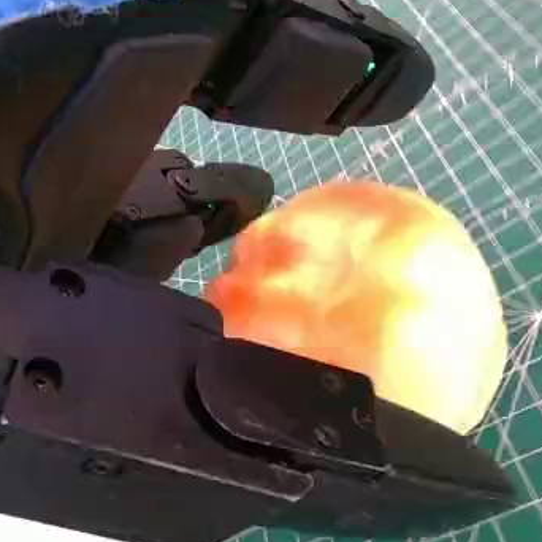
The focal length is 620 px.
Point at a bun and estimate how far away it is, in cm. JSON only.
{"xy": [366, 297], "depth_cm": 12.5}
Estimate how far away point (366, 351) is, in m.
0.122
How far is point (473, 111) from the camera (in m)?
0.189
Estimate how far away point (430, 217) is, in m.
0.131
